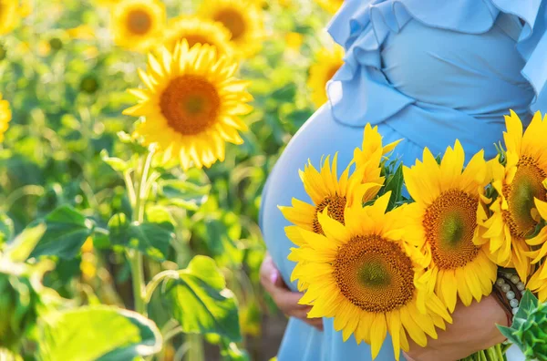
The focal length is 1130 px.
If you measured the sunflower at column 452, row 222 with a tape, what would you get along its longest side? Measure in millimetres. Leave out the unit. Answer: 176
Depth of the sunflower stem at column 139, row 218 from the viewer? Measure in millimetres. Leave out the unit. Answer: 1720
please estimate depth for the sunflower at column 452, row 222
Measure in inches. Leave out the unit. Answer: 49.0
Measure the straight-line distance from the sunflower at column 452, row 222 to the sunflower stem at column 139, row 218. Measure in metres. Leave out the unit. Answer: 0.622
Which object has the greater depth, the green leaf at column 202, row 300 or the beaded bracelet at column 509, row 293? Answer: green leaf
